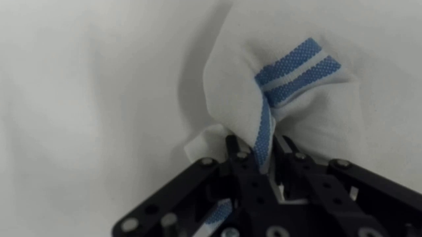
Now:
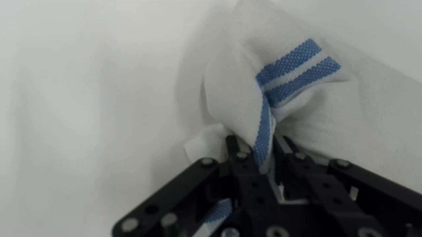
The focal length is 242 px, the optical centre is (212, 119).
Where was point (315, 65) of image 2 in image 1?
moved
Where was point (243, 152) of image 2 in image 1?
on the gripper
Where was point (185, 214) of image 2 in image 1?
on the gripper
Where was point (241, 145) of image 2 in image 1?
on the gripper
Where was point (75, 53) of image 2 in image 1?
out of view
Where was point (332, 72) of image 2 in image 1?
moved
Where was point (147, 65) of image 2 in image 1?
out of view
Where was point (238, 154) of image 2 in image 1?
on the gripper
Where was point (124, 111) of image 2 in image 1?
out of view
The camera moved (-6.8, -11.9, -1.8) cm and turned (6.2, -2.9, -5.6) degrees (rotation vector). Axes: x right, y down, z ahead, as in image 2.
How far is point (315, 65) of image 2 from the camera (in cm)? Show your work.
Match in image 1: it moved, so can't triangulate
Depth by eye ~ 15.0 cm
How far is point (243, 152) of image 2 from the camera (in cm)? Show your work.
Match in image 1: it moves with the camera, so can't triangulate
Depth by eye ~ 13.3 cm
